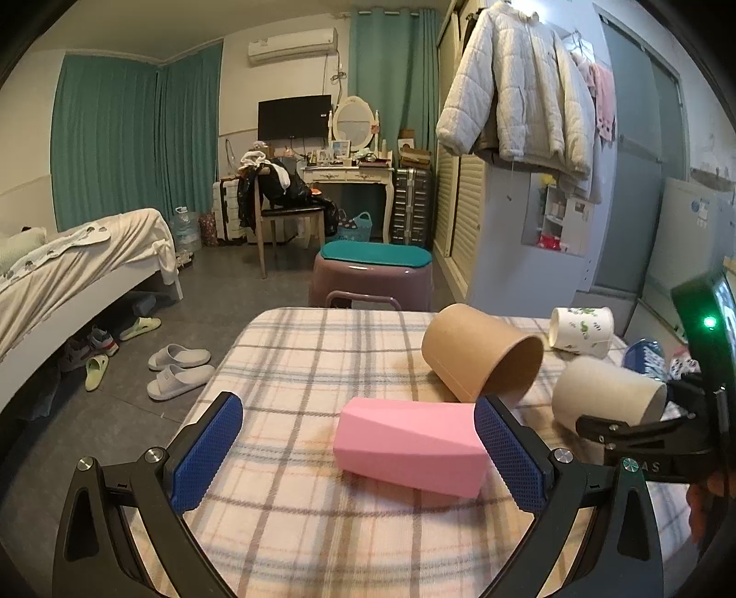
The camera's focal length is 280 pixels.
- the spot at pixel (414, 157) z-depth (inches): 77
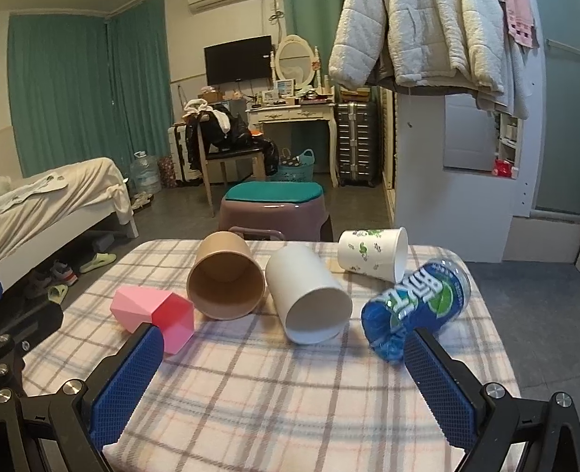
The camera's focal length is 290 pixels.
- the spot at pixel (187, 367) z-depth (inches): 10
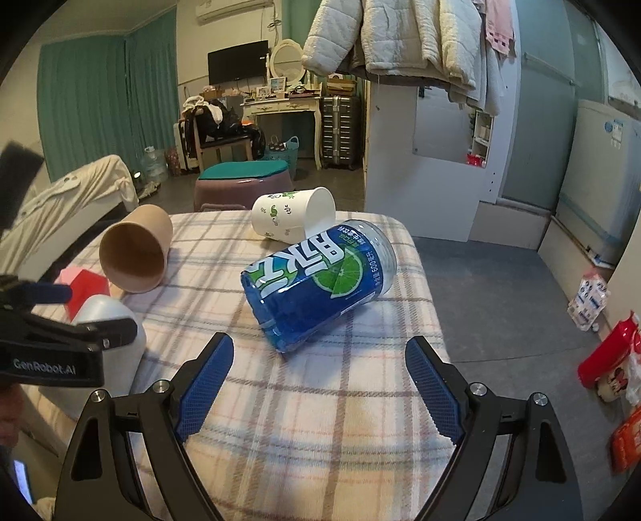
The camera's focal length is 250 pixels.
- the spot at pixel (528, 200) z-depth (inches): 40
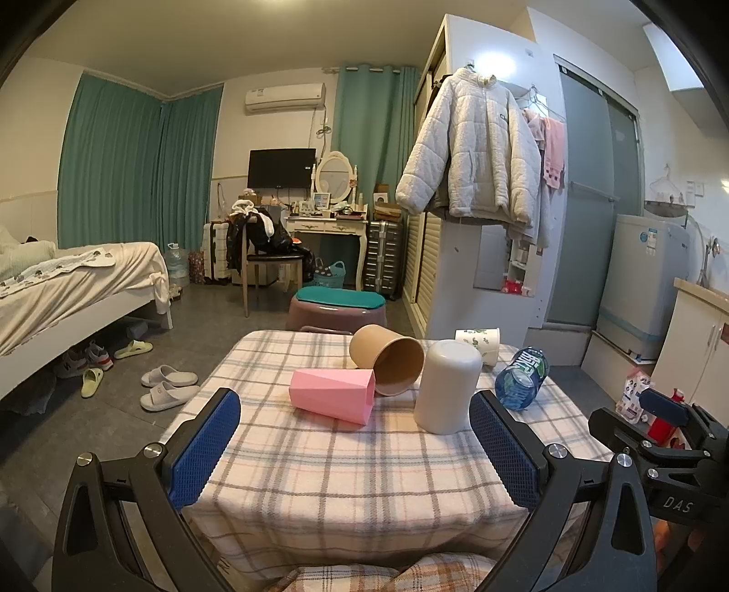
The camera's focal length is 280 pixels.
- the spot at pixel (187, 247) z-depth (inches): 119
